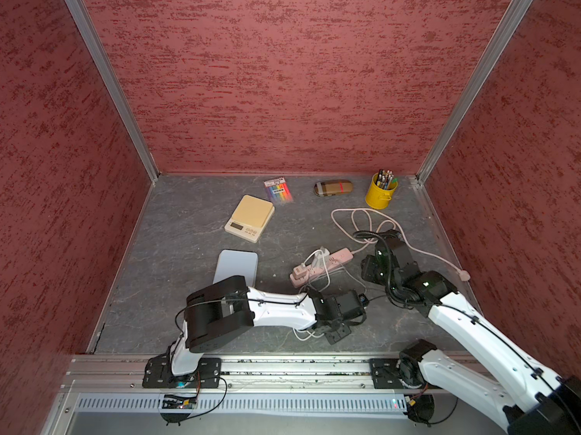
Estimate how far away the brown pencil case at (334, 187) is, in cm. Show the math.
Edge pixels: (313, 187), (354, 187)
Real size ≈ 16.9 cm
Size in pixels = 354 - 313 = 41 px
Focal length ≈ 280 px
Depth = focal length × real size / size in pixels = 280 × 16.9 / 41 = 115.4 cm
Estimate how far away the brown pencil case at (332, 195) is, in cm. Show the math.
Edge pixels: (318, 196), (347, 194)
Real size ≈ 11.9 cm
Size in pixels = √((347 - 318)² + (196 - 194)²) = 29 px
Depth = focal length × real size / size in pixels = 280 × 11.9 / 29 = 114.9 cm
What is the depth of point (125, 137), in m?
1.048
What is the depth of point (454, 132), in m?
1.060
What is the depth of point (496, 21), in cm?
80.2
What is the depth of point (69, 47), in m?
0.771
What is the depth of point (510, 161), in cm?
81.0
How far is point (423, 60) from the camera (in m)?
0.881
